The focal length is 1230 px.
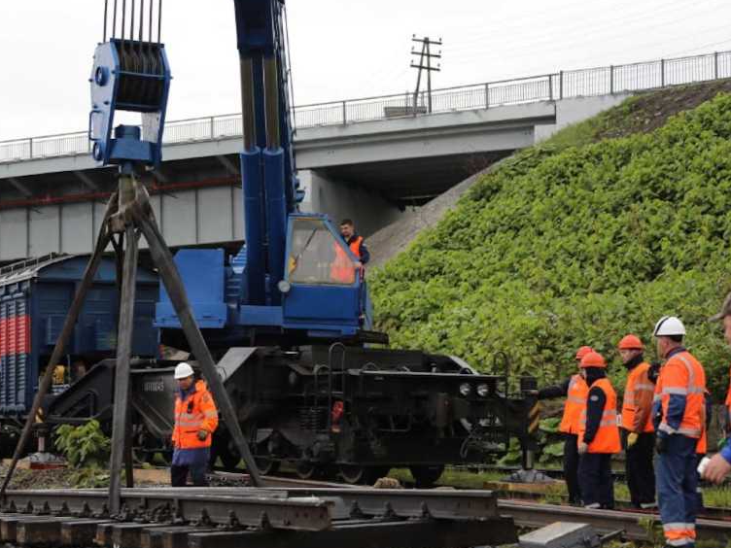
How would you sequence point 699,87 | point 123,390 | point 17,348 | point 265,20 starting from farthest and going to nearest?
point 699,87, point 17,348, point 265,20, point 123,390

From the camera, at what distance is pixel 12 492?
34.4ft

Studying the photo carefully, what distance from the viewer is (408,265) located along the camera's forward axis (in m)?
31.7

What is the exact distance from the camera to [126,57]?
9068 millimetres

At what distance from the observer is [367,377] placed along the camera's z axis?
13547 millimetres

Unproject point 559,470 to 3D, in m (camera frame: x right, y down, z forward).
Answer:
(2.52, 2.57, 16.30)

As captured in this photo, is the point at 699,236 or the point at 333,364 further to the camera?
the point at 699,236

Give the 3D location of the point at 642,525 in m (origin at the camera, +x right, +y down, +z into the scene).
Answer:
(2.10, 1.92, 9.58)

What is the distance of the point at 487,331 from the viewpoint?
22.6 m

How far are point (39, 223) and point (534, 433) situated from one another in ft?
87.3

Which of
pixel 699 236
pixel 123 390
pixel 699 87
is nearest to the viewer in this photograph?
pixel 123 390

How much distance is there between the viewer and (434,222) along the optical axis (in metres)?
35.2

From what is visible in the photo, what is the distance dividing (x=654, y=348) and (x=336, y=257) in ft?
22.0

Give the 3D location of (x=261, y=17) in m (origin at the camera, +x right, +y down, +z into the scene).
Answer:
(-1.13, -2.78, 13.32)

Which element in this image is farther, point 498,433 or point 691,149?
point 691,149

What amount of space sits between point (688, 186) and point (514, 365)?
10.1 m

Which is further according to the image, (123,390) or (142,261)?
(142,261)

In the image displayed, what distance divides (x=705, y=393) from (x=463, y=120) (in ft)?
88.1

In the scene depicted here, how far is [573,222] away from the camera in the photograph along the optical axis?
2977 centimetres

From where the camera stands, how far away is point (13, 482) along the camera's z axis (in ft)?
54.4

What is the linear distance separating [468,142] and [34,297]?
60.7ft

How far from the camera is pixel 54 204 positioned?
38.6 metres

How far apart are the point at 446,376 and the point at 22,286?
9.46m
